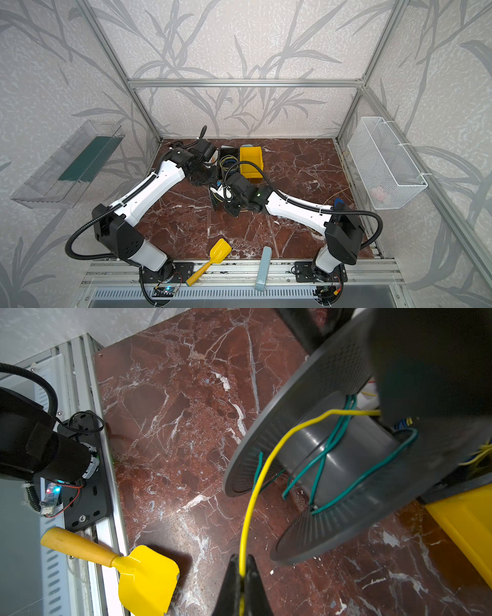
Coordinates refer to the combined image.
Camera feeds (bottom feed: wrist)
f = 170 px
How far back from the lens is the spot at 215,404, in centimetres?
Around 31.5 cm.

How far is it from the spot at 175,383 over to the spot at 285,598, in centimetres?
Around 37.5 cm.

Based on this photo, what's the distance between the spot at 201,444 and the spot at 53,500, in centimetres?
Around 25.6 cm.

